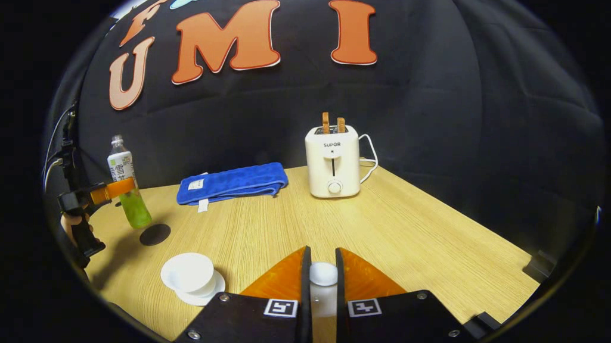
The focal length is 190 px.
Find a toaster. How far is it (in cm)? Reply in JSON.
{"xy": [333, 146], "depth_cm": 41.6}
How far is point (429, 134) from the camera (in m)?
0.659
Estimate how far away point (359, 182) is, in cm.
46.2
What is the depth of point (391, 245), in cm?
27.0
